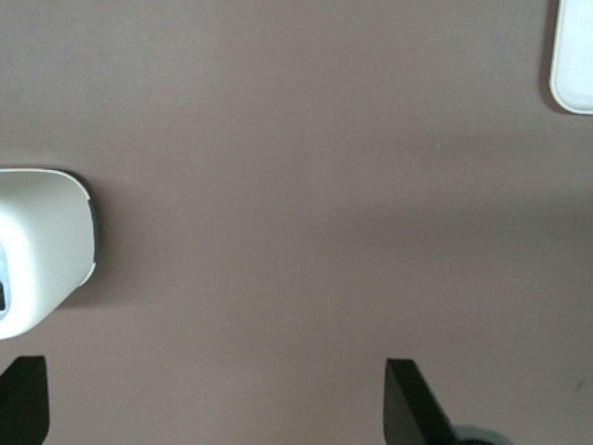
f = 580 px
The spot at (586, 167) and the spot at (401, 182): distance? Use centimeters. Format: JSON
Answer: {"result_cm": 19.4}
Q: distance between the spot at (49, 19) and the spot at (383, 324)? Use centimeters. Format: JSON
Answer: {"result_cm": 48.8}
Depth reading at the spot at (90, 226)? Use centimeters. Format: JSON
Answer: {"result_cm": 60.1}
